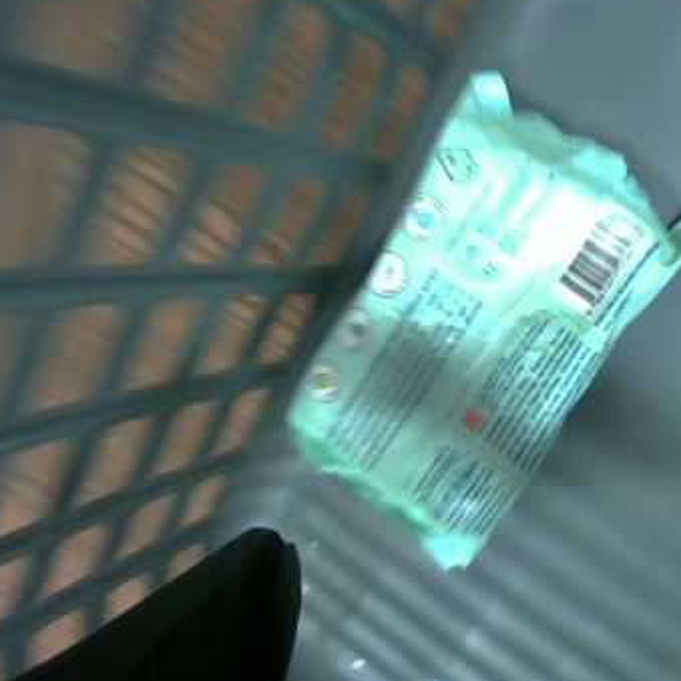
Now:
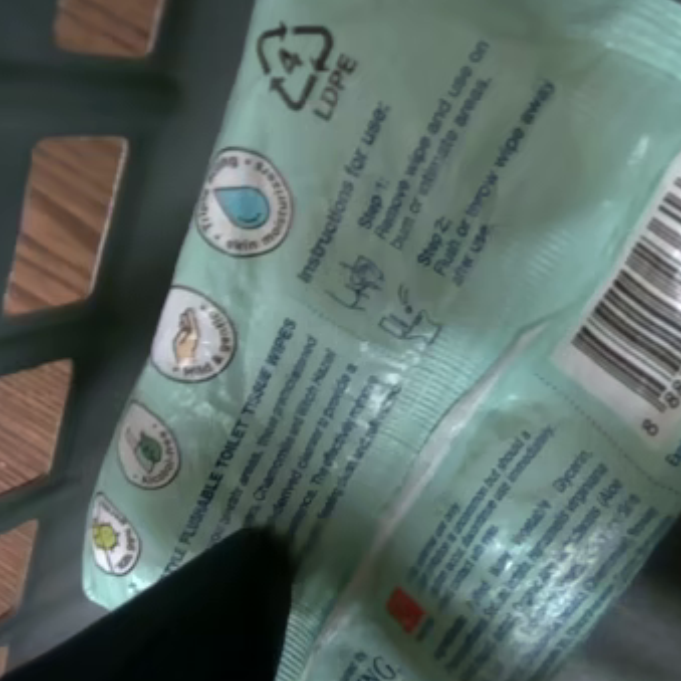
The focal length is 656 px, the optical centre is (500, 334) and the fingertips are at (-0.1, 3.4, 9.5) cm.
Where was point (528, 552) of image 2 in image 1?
[537, 375]
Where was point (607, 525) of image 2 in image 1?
[570, 357]
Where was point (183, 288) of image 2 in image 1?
[391, 253]
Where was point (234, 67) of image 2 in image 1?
[416, 165]
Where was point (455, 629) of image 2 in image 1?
[497, 423]
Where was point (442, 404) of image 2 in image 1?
[500, 312]
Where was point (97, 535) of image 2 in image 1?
[318, 380]
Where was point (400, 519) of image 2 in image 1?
[474, 369]
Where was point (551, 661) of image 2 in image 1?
[544, 432]
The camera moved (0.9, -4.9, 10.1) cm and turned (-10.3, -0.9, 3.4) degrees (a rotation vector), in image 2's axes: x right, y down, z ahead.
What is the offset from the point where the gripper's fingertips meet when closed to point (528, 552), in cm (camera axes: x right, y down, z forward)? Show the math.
In image 1: (537, 375)
Lens distortion: small
Without the rotation = (537, 375) rotated by (10.3, 0.9, -3.4) degrees = (546, 254)
Disparity in y = 254 - 552 = -298 px
Pixels from centre = 254 - 334 = -80 px
Depth = (focal length × move down - pixels from centre × move ahead) / disparity = (656 × (-4.9) - (-80) × 10.1) / (-298) = (-3214.4 - (-808)) / (-298) = -2406.4 / (-298) = 8.1 cm
Right of the camera = (x - centre x) × depth / focal length = (528 - 500) × 8.1 / 656 = 0.3 cm
Down from the camera = (y - centre y) × depth / focal length = (552 - 334) × 8.1 / 656 = 2.7 cm
Offset = (right, down, depth) - fingertips = (0.3, 2.7, 8.1) - (-0.1, 3.4, 9.5) = (0.4, -0.7, -1.4) cm
If I closed now, would that point be between the fingertips? maybe
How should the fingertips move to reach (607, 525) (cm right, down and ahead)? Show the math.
In image 1: (570, 357)
Lens distortion: small
Without the rotation = (570, 357) rotated by (10.3, 0.9, -3.4) degrees = (579, 234)
Disparity in y = 234 - 525 = -291 px
Pixels from centre = 234 - 334 = -100 px
Depth = (focal length × move down - pixels from centre × move ahead) / disparity = (656 × (-4.9) - (-100) × 10.1) / (-291) = (-3214.4 - (-1010)) / (-291) = -2204.4 / (-291) = 7.6 cm
Right of the camera = (x - centre x) × depth / focal length = (607 - 500) × 7.6 / 656 = 1.2 cm
Down from the camera = (y - centre y) × depth / focal length = (525 - 334) × 7.6 / 656 = 2.2 cm
Offset = (right, down, depth) - fingertips = (1.2, 2.2, 7.6) - (-0.1, 3.4, 9.5) = (1.3, -1.2, -1.9) cm
If I closed now, would that point be between the fingertips? no
